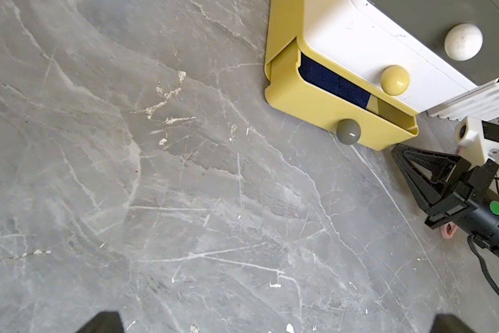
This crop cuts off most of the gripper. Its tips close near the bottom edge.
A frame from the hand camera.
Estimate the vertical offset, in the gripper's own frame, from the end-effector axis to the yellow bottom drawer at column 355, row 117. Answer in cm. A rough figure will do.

down: 5 centimeters

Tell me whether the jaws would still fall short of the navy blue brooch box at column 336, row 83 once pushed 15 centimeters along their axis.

yes

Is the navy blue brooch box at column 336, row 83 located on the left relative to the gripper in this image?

no

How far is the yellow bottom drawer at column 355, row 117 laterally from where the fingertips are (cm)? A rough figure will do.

right: 10 centimeters

